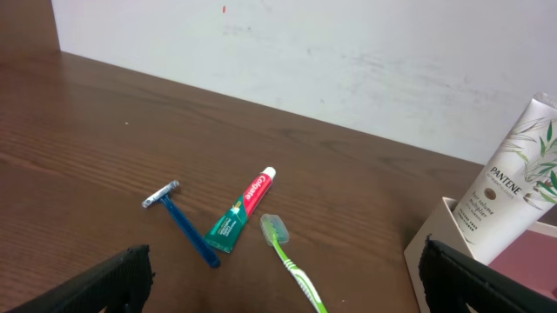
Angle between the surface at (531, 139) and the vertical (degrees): 12
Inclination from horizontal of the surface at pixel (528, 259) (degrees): 87
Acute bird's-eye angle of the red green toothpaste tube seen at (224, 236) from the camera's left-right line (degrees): 64
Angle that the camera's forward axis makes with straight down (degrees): 58
